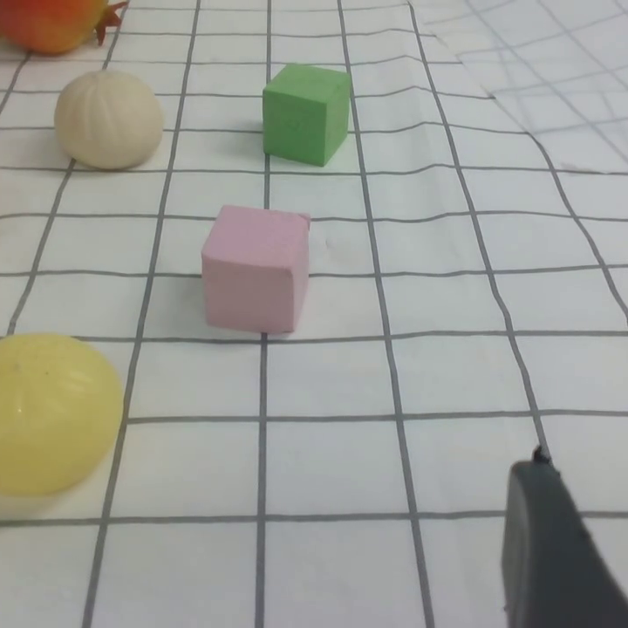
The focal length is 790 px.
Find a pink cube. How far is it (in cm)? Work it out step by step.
Position in the image: (257, 242)
Endpoints: (248, 330), (260, 209)
Apparent size = sqrt((260 - 248)**2 + (330 - 209)**2) = 122 px
Actual size ~ 4.8 cm
Depth = focal length * actual size / apparent size = 790 * 4.8 / 122 = 31.1 cm
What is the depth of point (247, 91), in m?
0.455
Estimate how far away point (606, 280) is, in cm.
33.5
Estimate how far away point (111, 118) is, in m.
0.371
